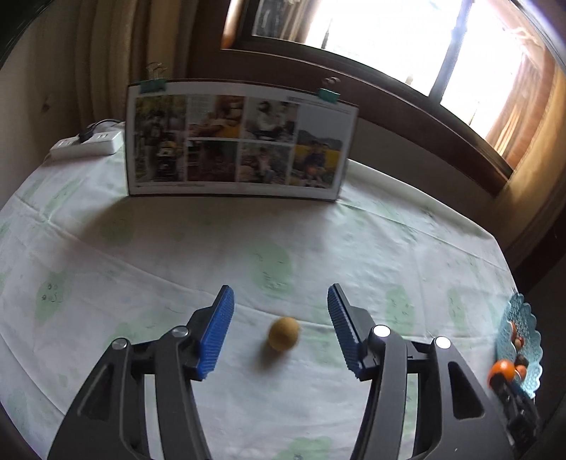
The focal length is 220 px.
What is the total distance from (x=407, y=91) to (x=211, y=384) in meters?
0.879

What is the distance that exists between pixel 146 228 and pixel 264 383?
0.195 m

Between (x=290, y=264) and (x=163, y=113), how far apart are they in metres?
0.223

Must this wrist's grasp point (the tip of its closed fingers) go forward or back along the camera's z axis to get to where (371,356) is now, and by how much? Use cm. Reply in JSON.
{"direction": "back", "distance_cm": 6.6}

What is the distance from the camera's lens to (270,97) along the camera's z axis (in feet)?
0.709

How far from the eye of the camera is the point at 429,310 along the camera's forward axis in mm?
218

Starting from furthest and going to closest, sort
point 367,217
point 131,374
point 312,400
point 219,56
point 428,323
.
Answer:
point 219,56
point 367,217
point 428,323
point 312,400
point 131,374

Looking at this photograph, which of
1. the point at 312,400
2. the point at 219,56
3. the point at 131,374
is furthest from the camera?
the point at 219,56

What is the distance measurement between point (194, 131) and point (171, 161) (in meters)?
0.046

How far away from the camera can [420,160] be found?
602mm

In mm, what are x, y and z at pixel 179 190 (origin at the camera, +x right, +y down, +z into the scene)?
(-127, -54, 248)

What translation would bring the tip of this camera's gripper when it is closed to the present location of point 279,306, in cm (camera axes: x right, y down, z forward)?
(-0.1, 3.1, 5.9)

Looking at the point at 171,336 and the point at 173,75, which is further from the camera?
the point at 173,75

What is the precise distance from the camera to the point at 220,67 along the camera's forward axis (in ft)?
1.644

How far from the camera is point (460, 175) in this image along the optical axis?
59.3 cm

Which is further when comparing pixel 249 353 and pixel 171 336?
pixel 249 353

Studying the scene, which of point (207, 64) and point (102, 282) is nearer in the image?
point (102, 282)

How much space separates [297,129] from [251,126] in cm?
5.6

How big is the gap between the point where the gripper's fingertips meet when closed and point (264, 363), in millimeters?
73

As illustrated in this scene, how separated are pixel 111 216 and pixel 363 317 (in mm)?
276

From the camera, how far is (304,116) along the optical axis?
0.780ft

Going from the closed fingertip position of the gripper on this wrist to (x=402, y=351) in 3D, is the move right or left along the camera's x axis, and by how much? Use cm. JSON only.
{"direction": "right", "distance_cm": 4.4}

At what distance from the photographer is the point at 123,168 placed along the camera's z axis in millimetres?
264

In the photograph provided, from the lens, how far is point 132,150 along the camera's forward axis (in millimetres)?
204

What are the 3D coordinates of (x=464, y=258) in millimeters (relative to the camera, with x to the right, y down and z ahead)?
(360, 48, 311)

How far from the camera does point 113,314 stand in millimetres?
140

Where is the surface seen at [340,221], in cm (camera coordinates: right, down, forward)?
(8.0, -1.7, 28.6)
